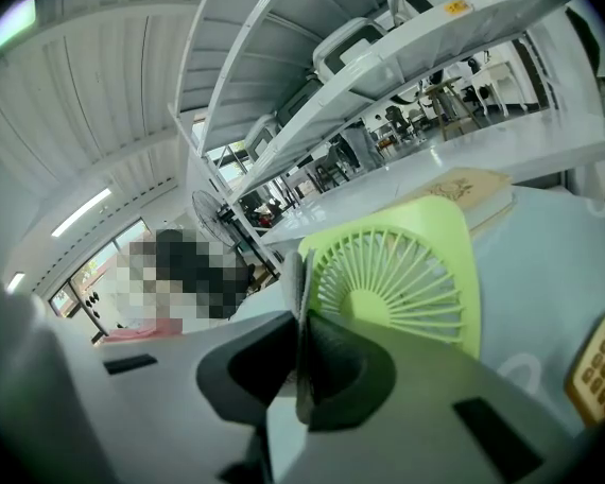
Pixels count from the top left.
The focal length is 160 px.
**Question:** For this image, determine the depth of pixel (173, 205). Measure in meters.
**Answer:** Estimated at 3.175 m.

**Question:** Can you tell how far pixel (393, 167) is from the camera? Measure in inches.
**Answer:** Depth: 29.5 in.

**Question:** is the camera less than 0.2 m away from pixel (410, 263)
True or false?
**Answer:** True

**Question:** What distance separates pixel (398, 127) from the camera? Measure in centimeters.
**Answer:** About 353.7 cm from the camera.

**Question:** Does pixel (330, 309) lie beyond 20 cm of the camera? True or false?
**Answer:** False

